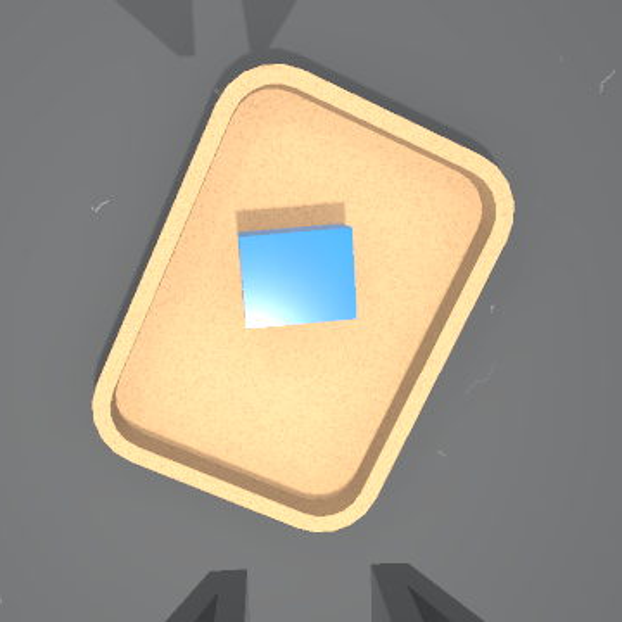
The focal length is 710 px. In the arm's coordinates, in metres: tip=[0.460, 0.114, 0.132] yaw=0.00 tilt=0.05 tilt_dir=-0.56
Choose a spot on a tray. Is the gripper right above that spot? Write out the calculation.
Tray: at (301, 386)
Going straight down, the gripper lands at: (249, 306)
Error right in the picture ≈ 0.023 m
Error up in the picture ≈ -0.043 m
Picture right, in the arm's axes = (cos(yaw), sin(yaw)) = (cos(0.00), sin(0.00)) = (1.000, 0.000)
Picture up, in the arm's axes = (-sin(yaw), cos(yaw)) = (0.000, 1.000)
Move = error right * picture right + error up * picture up = 0.023 * (1.000, 0.000) + (-0.043) * (0.000, 1.000) = (0.023, -0.043) m
Goal = tip + move = (0.460, 0.114) + (0.023, -0.043) = (0.483, 0.071) m
Distance to move = sqrt(0.023^2 + (-0.043)^2) = 0.049 m
Lined up (within 0.02 m)? 0.049 >= 0.02, so no
